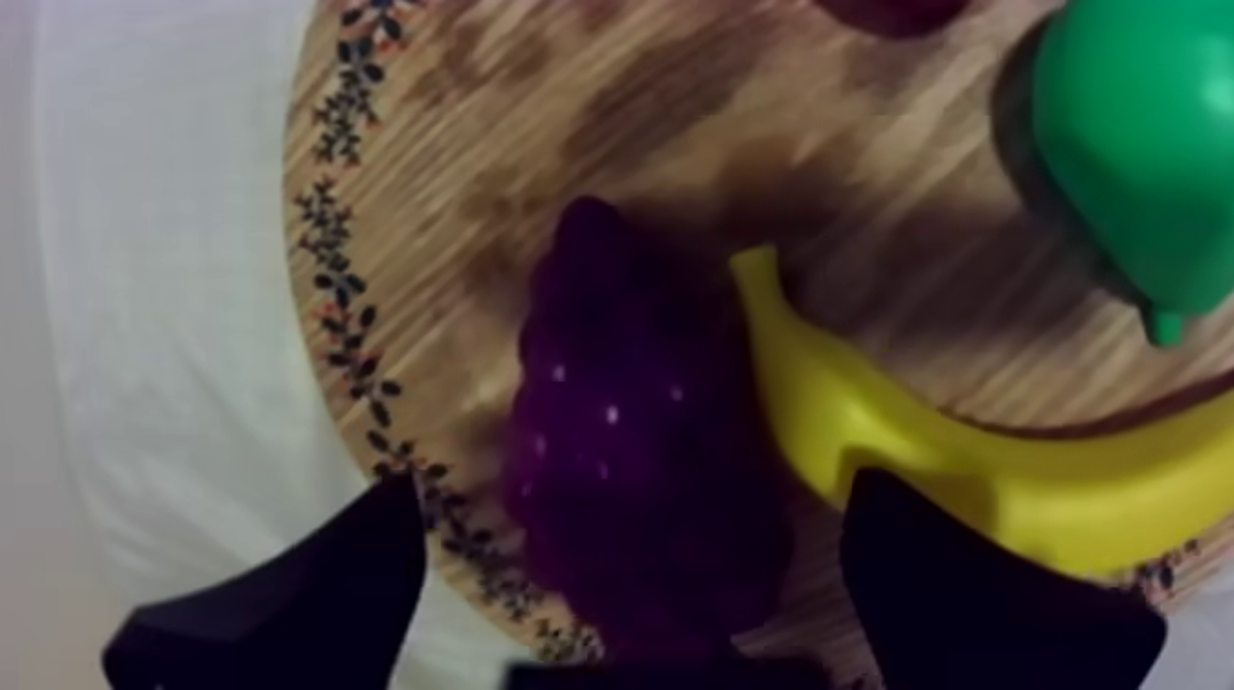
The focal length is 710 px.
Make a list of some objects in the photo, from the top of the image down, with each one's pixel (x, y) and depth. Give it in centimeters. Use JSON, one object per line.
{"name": "round plate", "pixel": [434, 149], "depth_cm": 19.8}
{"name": "yellow banana", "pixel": [1106, 505], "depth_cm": 13.1}

